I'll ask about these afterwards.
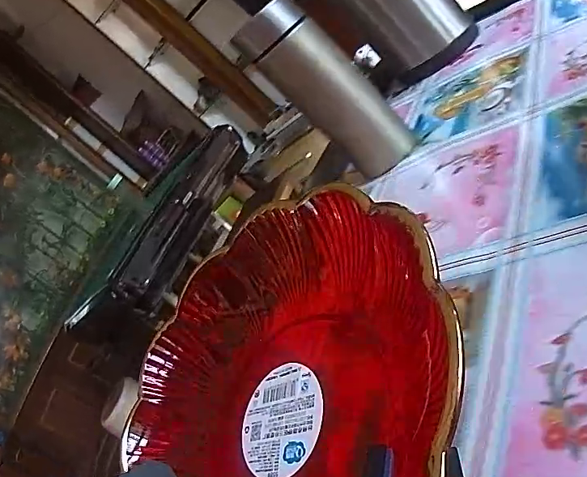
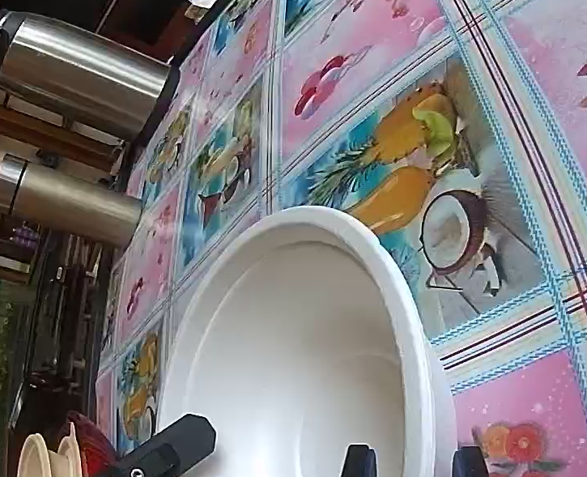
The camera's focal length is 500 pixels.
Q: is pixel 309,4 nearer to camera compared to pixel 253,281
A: no
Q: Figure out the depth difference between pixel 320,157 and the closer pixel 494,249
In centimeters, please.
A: 11 centimeters
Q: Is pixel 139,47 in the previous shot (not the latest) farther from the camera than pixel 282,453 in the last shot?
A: yes
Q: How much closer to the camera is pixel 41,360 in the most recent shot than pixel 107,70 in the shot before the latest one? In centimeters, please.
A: 164 centimeters
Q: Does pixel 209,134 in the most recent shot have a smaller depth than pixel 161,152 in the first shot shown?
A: yes
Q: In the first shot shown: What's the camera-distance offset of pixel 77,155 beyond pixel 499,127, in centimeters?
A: 289 centimeters
